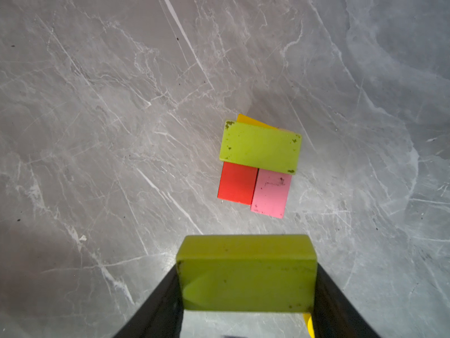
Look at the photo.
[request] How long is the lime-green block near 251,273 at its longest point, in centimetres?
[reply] 5.9 centimetres
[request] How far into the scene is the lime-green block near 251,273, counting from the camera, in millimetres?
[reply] 80 millimetres
